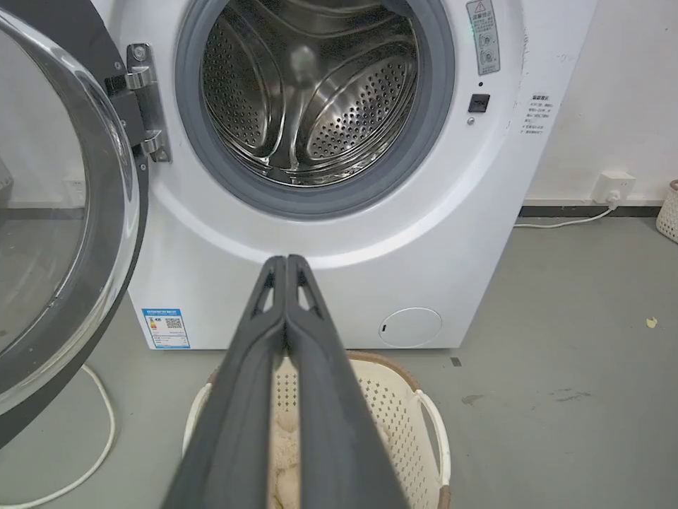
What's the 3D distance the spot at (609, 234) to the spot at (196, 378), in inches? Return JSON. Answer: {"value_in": 49.3}
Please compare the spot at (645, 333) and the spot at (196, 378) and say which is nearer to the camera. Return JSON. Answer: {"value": "spot at (196, 378)"}
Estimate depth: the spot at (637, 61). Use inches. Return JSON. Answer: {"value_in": 36.8}
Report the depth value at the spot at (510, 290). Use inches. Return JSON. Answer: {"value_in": 35.7}
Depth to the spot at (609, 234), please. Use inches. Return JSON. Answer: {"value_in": 45.0}
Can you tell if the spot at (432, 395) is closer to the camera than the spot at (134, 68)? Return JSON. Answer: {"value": false}
